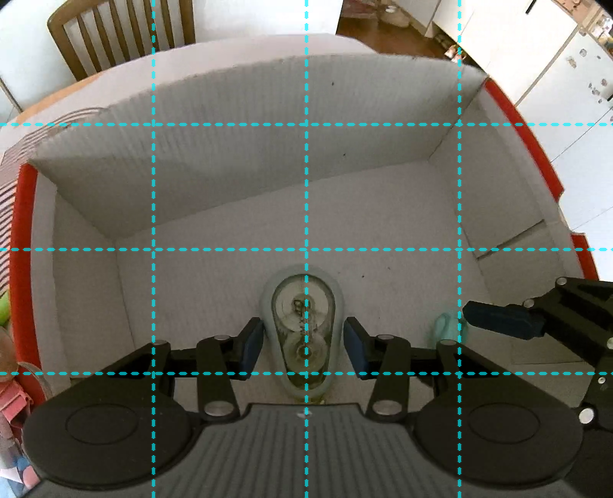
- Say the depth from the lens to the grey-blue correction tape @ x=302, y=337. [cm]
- Around 14.4 centimetres.
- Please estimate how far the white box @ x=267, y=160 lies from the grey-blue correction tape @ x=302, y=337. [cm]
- Around 9.8 centimetres.
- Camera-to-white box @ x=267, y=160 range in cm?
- Around 15.6 centimetres.
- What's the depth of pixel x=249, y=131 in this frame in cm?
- Around 13.0 centimetres.
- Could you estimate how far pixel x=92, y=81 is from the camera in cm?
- Around 22.2 centimetres.
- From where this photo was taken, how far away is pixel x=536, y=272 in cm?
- Around 13.5 centimetres.
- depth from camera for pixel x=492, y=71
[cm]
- Around 125.6 centimetres.
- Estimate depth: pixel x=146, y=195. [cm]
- Around 13.9 centimetres.
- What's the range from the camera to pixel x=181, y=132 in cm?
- Around 11.2 centimetres.
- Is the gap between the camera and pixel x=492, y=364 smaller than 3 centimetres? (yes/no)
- No.
